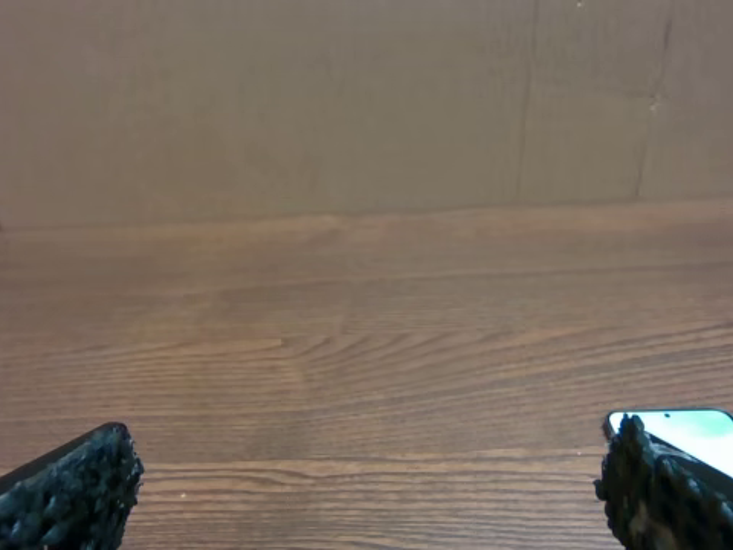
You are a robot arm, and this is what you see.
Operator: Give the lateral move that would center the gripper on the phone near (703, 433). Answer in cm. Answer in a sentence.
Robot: The left/right gap between the gripper fingers and the phone near (703, 433) measures 19.1 cm right.
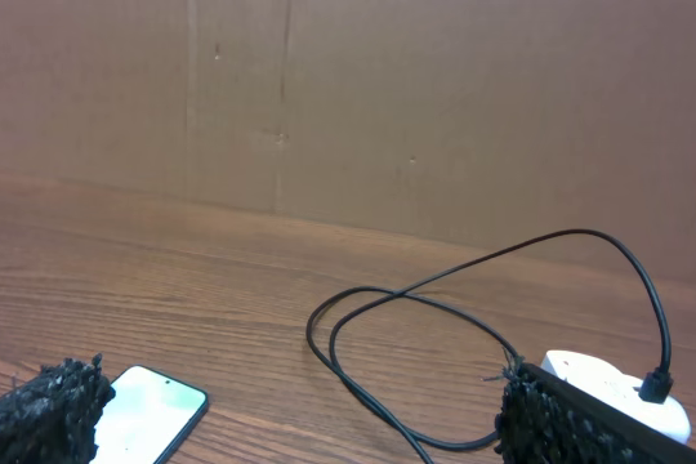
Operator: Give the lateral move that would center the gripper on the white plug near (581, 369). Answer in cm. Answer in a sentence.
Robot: The left/right gap between the gripper fingers and the white plug near (581, 369) measures 22.7 cm right.
